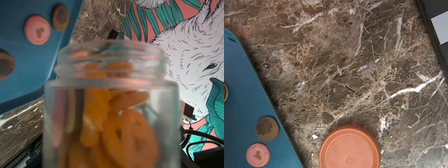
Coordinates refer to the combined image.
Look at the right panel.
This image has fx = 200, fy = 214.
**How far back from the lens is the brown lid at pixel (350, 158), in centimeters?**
25.7 cm.

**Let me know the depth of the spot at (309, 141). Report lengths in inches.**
11.4 in.

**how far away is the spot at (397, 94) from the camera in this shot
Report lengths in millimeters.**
267 mm.

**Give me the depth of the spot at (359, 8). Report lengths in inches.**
11.4 in.

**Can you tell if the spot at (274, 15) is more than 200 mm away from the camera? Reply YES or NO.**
YES.

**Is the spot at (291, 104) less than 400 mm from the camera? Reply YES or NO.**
YES.

